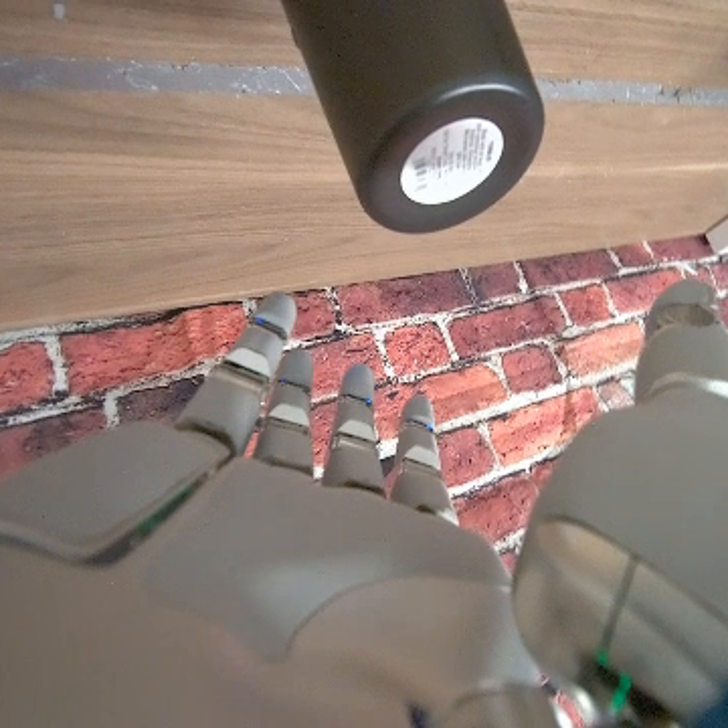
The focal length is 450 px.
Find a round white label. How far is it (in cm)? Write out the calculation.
Location: (456, 148)
Opposite edges: (401, 187), (502, 136)
Size in the image = sqrt((502 - 401)^2 + (187 - 136)^2) = 113 px
Physical size ≈ 3.9 cm
Distance = focal length * physical size / size in the image = 450 * 3.9 / 113 = 15.5 cm
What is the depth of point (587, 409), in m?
0.625
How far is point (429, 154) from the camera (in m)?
0.153
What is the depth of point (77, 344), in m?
0.454
